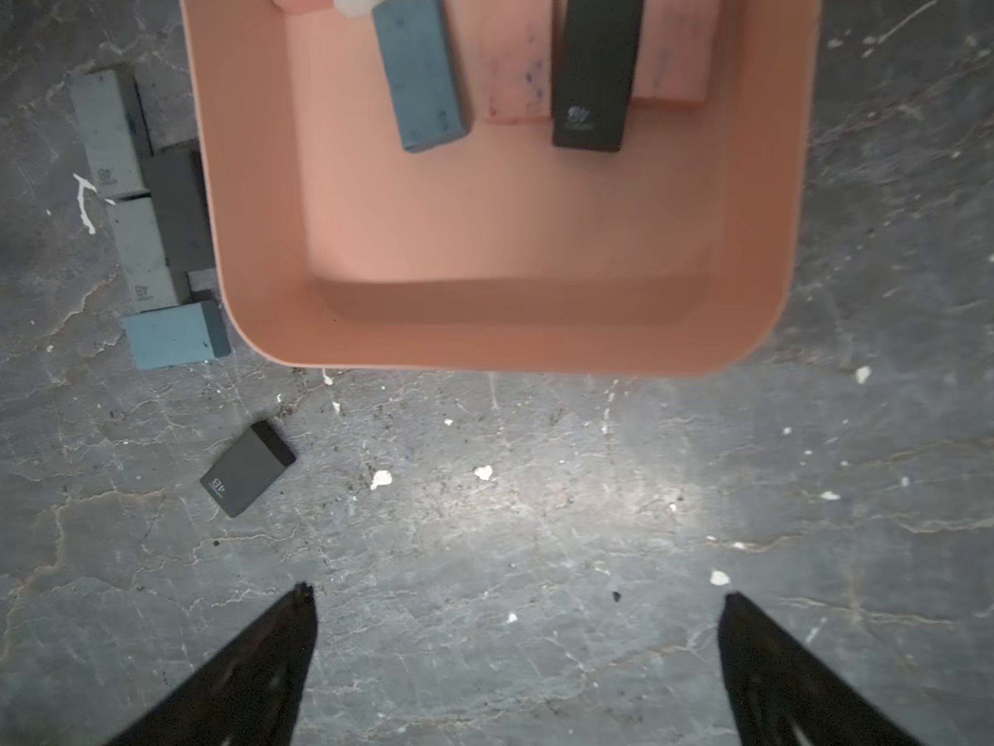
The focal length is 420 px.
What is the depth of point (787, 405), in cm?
16.9
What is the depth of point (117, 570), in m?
0.243
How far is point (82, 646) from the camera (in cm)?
26.0
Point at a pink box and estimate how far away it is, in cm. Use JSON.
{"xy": [514, 213], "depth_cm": 16.9}
